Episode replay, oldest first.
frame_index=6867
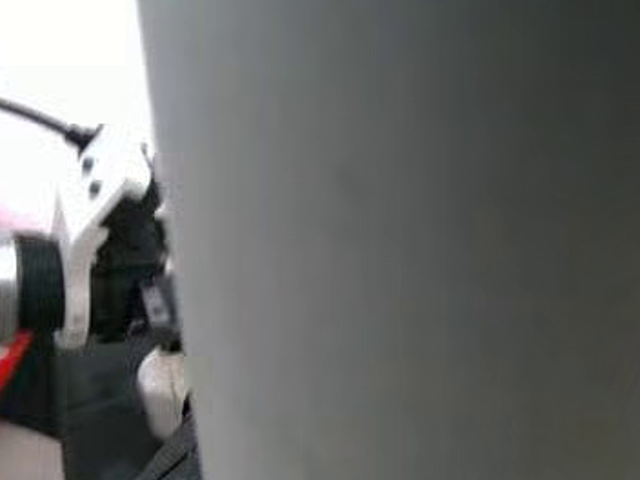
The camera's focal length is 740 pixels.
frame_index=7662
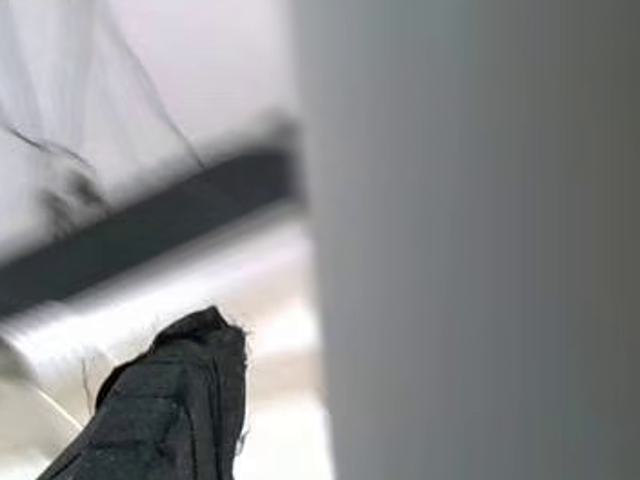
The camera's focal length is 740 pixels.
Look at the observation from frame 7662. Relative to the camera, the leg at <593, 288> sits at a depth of 4.0 centimetres.
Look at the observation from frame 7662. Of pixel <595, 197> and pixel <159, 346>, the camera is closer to pixel <595, 197>.
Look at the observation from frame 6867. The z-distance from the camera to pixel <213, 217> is 5.1 centimetres.
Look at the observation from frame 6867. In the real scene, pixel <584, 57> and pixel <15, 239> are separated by 35.7 centimetres, point to point.
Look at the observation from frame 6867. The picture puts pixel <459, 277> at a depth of 4.3 centimetres.
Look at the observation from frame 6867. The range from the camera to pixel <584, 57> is 3.7 centimetres.
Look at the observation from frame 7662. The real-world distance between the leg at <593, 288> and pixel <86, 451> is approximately 5.6 centimetres.
